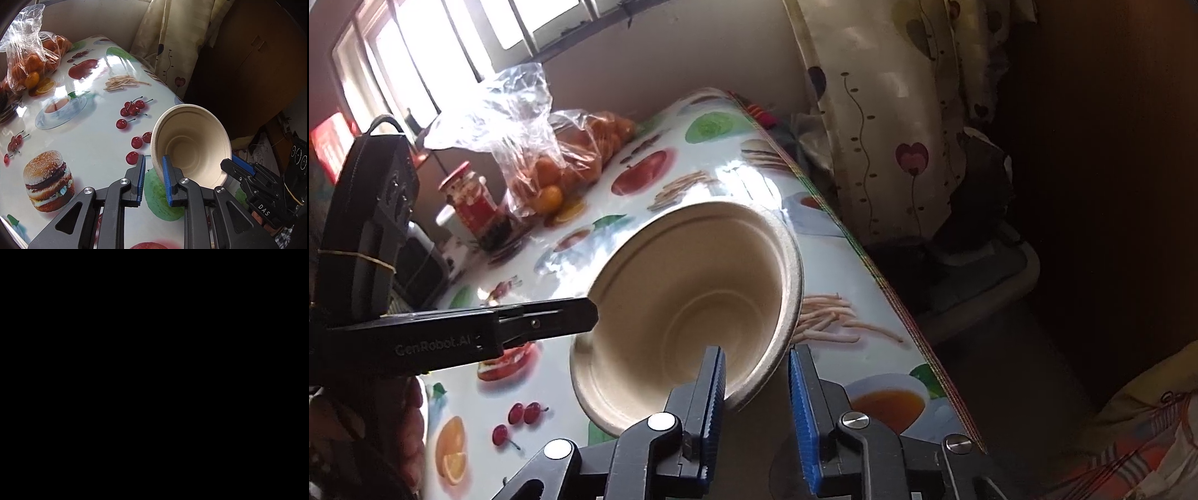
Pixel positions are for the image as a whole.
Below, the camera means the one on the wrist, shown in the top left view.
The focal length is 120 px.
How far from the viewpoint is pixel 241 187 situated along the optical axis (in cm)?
11.2

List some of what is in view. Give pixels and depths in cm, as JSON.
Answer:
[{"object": "table", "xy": [91, 138], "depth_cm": 15.9}, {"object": "curtain", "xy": [172, 38], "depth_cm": 30.1}, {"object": "beige paper bowl", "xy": [192, 141], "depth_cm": 18.2}]

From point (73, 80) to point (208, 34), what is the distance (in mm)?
790

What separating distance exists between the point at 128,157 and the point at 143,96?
12.2 cm

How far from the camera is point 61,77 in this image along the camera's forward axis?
19.0 cm

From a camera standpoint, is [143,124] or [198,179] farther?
[143,124]

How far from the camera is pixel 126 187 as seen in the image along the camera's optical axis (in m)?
0.075

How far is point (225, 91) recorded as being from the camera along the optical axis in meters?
0.672

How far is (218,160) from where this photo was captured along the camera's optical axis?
6.14 inches

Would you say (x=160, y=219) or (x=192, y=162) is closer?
(x=160, y=219)

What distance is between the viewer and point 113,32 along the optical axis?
1.231 feet

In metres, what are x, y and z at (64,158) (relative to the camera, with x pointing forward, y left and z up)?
(0.128, 0.124, -0.042)

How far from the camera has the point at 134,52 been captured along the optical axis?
0.519 m

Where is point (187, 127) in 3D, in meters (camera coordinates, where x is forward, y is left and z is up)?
(0.175, -0.053, 0.002)

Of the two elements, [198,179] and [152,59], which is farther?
[152,59]

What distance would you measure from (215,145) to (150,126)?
0.363ft

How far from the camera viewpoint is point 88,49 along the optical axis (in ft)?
0.854

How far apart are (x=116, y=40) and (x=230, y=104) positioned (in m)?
0.796
